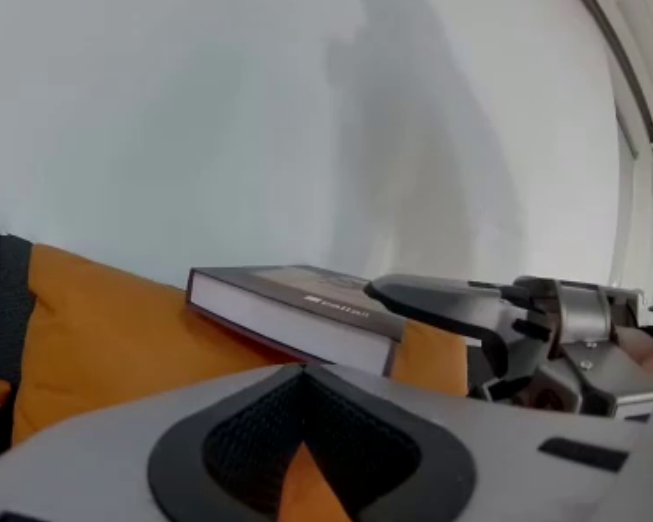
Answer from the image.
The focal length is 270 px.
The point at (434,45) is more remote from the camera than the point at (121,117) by 174 mm.
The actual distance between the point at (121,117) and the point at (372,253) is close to 445 mm.
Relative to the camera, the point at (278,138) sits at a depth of 369 mm.
